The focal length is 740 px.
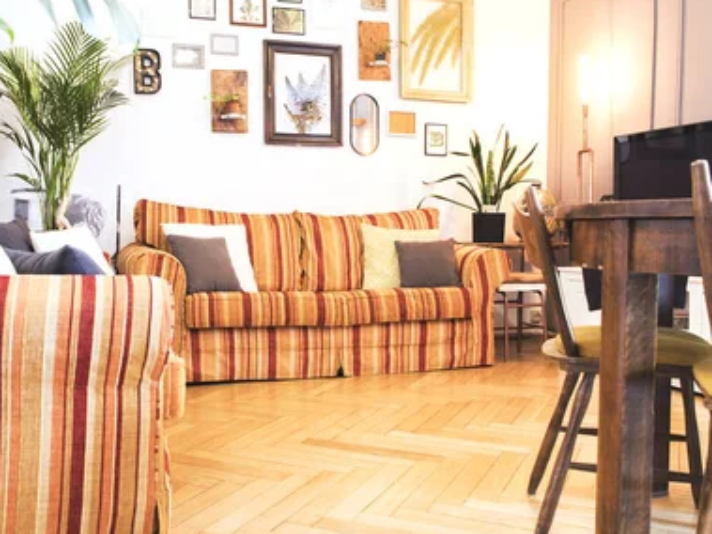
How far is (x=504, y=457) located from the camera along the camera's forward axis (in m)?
2.54

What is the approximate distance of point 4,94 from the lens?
13.4 ft

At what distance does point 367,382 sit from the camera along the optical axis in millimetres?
3809

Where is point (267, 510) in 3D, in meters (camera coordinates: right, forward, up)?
(-0.24, 2.01, -0.66)

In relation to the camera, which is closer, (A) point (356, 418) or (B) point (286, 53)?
(A) point (356, 418)

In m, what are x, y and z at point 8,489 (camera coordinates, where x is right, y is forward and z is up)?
(-0.74, 1.53, -0.48)

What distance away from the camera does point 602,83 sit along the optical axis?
5.11 meters

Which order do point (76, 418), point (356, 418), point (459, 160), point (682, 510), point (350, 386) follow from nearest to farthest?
point (76, 418) → point (682, 510) → point (356, 418) → point (350, 386) → point (459, 160)

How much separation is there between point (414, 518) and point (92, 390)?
0.93m

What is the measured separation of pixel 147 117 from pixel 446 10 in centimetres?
229

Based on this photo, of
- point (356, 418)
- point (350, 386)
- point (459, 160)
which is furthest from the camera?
point (459, 160)

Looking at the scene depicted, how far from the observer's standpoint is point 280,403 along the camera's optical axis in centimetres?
329

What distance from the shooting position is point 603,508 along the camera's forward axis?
161 centimetres

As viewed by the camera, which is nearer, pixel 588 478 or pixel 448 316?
pixel 588 478

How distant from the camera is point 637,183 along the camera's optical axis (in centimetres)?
462

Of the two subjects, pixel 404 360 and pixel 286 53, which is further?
pixel 286 53

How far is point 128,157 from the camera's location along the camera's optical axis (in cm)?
451

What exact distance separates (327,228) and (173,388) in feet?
8.45

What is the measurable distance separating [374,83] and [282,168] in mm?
900

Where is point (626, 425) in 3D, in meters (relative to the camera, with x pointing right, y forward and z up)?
(0.55, 1.58, -0.32)

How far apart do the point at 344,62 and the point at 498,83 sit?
1.24m

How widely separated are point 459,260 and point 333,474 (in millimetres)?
2294

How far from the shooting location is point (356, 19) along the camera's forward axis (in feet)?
16.5
